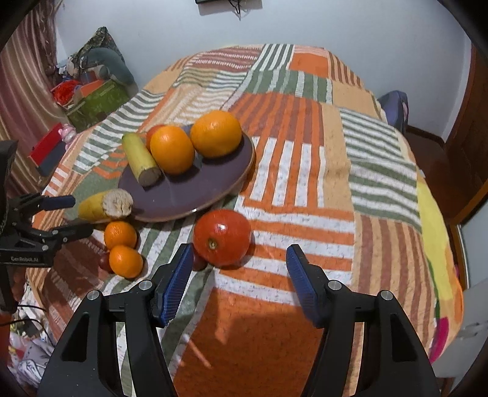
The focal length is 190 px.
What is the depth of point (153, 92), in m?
0.424
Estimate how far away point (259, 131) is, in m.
0.259
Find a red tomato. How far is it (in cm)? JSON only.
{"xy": [221, 236], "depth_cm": 13.3}
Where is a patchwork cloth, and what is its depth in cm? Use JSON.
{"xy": [305, 171], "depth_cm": 20.5}
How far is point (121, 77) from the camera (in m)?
1.066
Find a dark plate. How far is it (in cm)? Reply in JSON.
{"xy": [195, 189], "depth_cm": 21.4}
